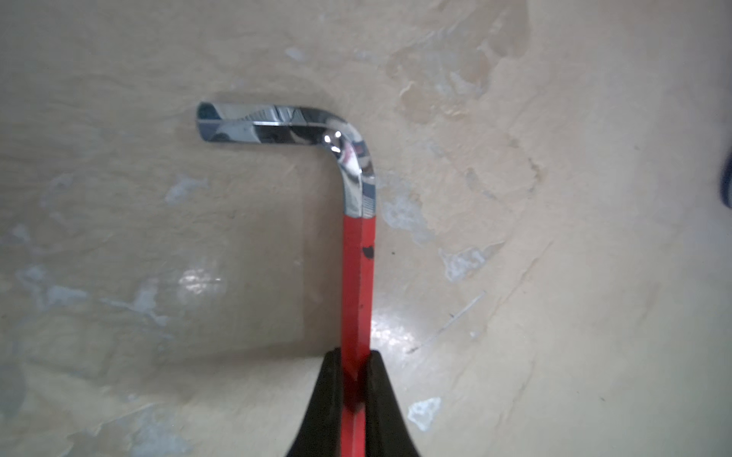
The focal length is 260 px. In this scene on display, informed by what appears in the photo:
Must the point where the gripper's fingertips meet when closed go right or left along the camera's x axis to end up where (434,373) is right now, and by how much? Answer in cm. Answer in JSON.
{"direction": "right", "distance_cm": 3.9}

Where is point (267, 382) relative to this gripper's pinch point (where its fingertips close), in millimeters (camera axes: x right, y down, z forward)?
(-31, 7, 4)

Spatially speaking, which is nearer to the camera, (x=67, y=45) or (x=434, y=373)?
(x=67, y=45)

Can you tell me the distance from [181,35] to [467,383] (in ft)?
0.551

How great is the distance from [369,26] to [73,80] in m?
0.085

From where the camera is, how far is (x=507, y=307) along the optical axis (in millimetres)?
119

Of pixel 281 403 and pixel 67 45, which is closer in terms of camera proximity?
pixel 67 45

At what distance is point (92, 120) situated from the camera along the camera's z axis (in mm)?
71

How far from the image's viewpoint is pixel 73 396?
0.085 meters

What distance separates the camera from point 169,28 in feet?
0.233

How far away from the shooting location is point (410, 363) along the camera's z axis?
113mm

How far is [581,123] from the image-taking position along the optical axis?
108mm

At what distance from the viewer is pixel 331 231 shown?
93 mm

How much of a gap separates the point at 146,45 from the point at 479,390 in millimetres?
180

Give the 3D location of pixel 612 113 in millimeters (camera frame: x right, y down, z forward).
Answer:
(112, -43, 110)

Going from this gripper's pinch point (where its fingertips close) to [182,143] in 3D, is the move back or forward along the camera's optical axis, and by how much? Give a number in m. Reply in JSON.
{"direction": "back", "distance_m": 0.017}

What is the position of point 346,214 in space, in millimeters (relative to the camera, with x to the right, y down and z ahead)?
(-2, -2, 79)

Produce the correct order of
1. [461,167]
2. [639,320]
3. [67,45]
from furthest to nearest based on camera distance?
[639,320] > [461,167] > [67,45]

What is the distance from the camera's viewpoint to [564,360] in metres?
0.134

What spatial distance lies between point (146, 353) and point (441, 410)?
125 millimetres

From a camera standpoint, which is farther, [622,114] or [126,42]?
[622,114]

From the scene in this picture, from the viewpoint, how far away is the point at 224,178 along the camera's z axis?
82 millimetres

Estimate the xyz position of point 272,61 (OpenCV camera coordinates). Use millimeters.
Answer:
(-24, -45, 78)

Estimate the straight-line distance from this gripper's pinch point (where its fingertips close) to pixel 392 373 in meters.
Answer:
0.028

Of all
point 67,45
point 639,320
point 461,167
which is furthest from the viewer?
point 639,320

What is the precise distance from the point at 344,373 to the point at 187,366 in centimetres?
5.6

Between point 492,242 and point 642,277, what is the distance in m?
0.099
